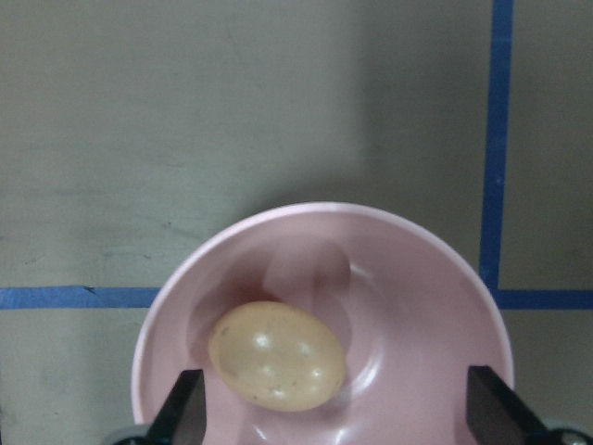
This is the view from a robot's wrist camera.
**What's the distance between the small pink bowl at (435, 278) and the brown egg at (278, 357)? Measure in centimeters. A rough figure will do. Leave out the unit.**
7

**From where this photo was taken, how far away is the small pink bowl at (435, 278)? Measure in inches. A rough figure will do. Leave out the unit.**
6

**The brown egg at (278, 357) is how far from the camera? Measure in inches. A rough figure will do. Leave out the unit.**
7

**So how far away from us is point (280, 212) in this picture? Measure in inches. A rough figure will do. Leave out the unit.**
6

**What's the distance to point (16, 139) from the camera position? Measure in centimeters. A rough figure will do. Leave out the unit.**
19

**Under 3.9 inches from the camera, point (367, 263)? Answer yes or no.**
no

